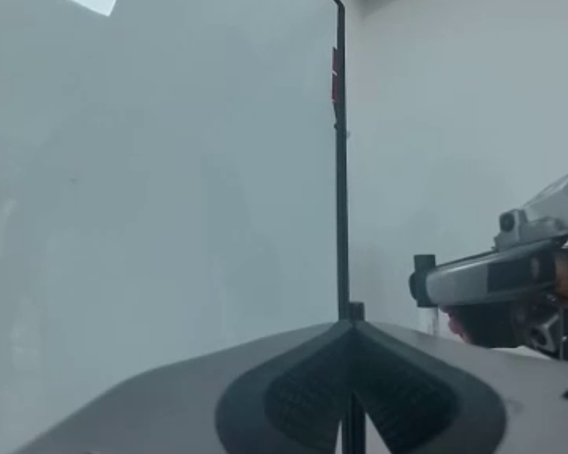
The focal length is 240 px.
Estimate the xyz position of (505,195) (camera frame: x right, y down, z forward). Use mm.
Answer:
(686, -89, 536)

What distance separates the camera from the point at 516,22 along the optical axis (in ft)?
1.50

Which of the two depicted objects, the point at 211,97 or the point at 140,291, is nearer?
the point at 140,291

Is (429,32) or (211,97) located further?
(429,32)

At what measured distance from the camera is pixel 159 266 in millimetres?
175

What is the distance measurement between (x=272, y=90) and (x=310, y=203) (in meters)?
0.14

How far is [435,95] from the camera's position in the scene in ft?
2.44

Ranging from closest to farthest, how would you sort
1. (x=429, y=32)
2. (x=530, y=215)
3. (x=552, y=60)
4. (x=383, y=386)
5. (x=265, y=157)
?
(x=383, y=386), (x=530, y=215), (x=265, y=157), (x=552, y=60), (x=429, y=32)

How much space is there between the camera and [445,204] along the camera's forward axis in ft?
2.27

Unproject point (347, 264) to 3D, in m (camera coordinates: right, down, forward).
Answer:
(0.080, 0.050, 0.301)

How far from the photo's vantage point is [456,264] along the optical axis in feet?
0.44

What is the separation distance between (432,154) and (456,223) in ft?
0.93

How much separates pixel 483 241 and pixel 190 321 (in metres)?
0.80

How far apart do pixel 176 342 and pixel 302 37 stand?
1.307 ft

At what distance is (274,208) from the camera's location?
0.25 m

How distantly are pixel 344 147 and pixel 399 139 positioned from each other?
2.266ft

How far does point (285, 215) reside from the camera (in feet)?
0.84

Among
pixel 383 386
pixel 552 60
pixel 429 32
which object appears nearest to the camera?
pixel 383 386

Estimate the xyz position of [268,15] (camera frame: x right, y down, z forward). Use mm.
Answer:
(-39, -275, 255)

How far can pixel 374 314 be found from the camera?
0.85 m

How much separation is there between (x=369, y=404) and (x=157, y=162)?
0.20 meters

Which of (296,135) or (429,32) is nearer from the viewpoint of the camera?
(296,135)

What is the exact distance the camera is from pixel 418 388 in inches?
2.39
